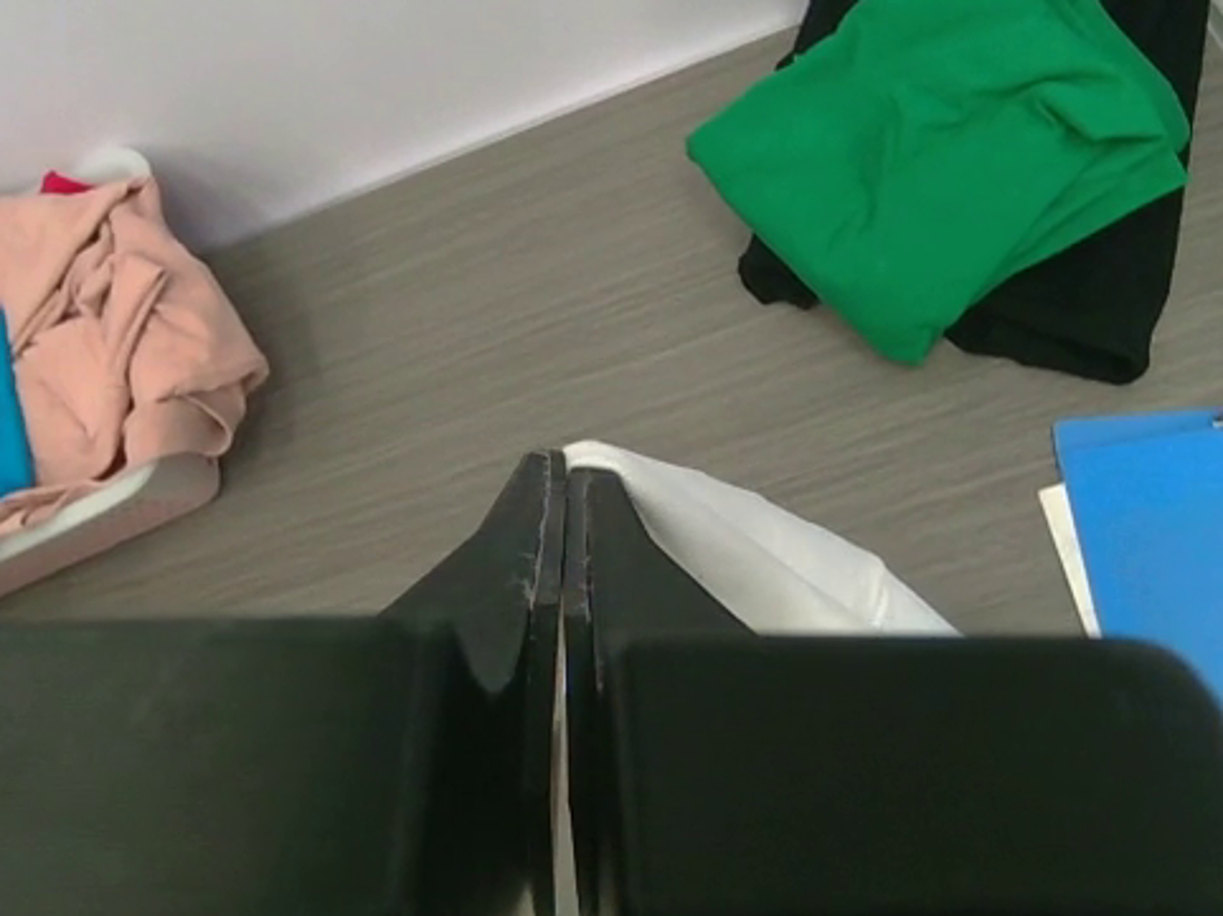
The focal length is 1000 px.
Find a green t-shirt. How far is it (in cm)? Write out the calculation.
Location: (975, 123)
Edges: (795, 271), (1109, 22)
Size in pixels = √((1109 - 795)² + (271 - 22)²) = 401 px
Real size ≈ 20.6 cm
Distance from the camera = focal length · real size / size in pixels = 1000 · 20.6 / 401 = 51.4 cm
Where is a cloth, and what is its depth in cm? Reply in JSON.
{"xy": [140, 364], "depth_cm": 55.3}
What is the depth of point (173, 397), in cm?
54.7
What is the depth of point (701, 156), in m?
0.53
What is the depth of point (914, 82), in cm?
51.7
